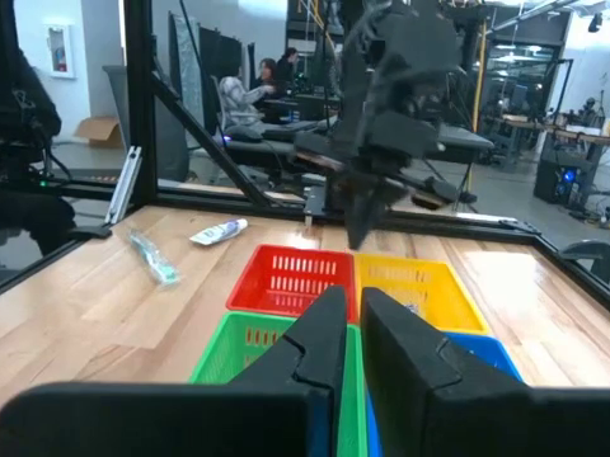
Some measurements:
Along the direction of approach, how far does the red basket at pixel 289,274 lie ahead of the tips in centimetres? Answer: 34.4 cm
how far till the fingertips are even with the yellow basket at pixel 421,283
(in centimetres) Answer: 34.0 cm
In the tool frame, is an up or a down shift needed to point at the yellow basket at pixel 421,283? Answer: Down
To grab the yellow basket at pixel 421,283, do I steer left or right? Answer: Right
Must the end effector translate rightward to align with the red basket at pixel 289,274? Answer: No
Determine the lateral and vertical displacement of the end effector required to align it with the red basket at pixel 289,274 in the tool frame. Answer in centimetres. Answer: 5.0 cm left, then 16.3 cm down
